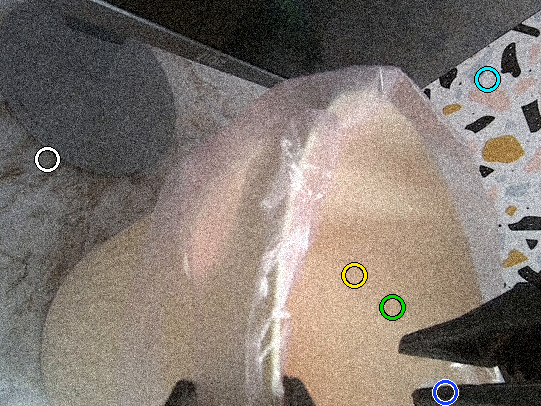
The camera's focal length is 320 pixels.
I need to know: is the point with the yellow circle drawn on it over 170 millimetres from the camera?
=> yes
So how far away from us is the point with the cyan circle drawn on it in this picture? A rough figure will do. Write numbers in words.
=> six hundred eighty-three millimetres
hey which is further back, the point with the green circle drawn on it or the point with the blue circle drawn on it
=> the point with the green circle drawn on it
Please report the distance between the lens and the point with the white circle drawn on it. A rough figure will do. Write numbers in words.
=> three hundred two millimetres
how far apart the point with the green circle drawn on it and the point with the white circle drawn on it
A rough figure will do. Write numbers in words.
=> three hundred fifty-four millimetres
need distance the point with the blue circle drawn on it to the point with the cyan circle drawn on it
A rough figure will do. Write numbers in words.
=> six hundred eighty-three millimetres
